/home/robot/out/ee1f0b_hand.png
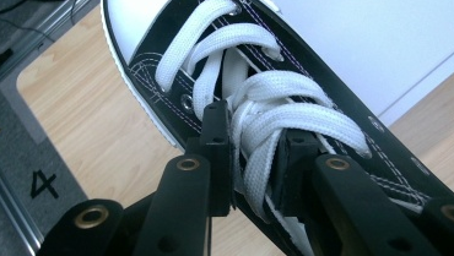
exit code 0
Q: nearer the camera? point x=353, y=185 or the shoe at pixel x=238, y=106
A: point x=353, y=185
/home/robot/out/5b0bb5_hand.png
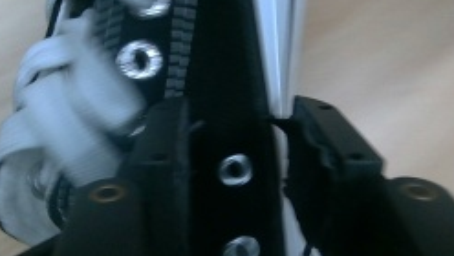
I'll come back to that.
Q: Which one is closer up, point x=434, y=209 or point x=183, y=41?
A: point x=434, y=209
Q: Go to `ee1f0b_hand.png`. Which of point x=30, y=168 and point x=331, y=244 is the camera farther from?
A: point x=30, y=168
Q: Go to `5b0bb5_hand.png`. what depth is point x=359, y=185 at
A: approximately 8.0 cm
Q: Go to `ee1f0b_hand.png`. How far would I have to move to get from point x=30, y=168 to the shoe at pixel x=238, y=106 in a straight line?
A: approximately 135.2 cm
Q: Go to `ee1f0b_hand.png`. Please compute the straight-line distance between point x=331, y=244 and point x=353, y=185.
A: approximately 1.8 cm
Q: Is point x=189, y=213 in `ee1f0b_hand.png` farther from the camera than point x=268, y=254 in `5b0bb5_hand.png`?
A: no
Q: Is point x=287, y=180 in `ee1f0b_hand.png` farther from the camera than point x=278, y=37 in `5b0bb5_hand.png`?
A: no
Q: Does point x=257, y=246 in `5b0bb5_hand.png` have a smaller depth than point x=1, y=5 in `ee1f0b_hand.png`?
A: yes
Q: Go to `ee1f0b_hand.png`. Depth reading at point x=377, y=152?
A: approximately 10.1 cm
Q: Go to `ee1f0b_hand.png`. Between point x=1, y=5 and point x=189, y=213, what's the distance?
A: approximately 172.9 cm
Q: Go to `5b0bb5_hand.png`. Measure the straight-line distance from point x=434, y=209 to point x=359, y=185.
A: approximately 1.4 cm
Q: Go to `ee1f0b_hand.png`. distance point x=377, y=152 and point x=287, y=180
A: approximately 4.1 cm
